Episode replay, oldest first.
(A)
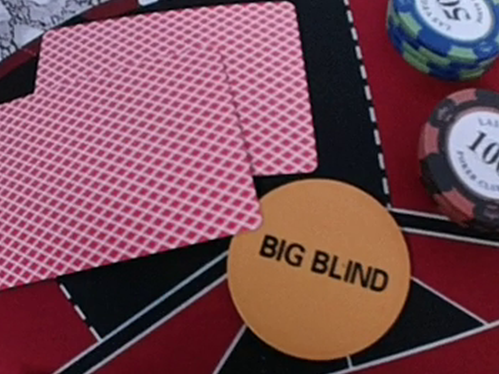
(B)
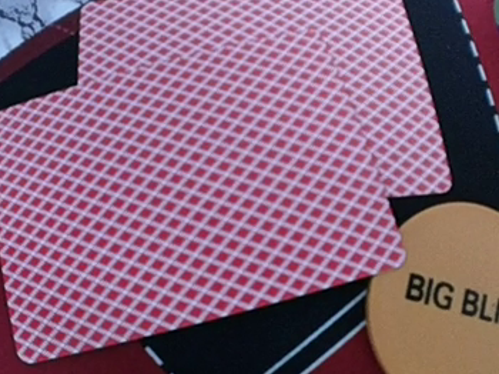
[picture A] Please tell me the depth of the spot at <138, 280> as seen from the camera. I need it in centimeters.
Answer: 13.0 cm
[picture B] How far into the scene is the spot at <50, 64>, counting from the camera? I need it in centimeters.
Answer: 11.9 cm
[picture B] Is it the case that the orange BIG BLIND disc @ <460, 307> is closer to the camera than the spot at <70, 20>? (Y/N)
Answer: Y
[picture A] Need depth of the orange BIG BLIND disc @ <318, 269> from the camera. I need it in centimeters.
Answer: 12.6 cm
